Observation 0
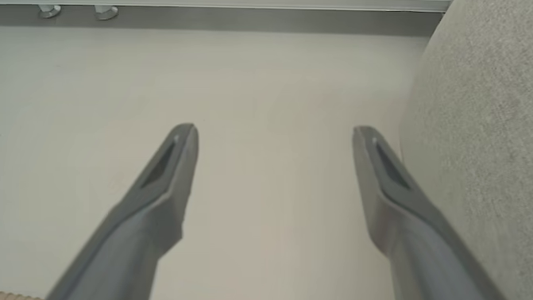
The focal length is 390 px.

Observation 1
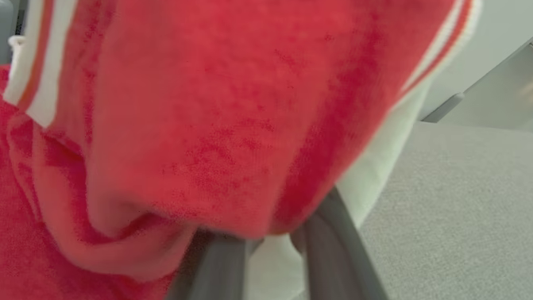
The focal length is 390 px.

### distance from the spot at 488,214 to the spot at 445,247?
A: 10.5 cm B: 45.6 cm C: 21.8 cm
A: 10.5 cm

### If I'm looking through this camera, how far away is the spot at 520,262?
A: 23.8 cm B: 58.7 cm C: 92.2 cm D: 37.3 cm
D: 37.3 cm

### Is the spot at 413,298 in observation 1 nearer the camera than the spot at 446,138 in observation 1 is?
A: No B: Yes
B: Yes

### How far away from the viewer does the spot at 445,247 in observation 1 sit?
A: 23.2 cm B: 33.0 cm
B: 33.0 cm

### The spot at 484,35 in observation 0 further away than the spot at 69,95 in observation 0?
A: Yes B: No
B: No

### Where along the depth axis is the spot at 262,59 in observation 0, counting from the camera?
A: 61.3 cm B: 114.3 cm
A: 61.3 cm

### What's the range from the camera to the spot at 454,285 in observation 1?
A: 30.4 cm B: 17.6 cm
A: 30.4 cm

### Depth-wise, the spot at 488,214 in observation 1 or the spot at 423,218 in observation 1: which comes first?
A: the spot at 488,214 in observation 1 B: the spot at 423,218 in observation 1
B: the spot at 423,218 in observation 1

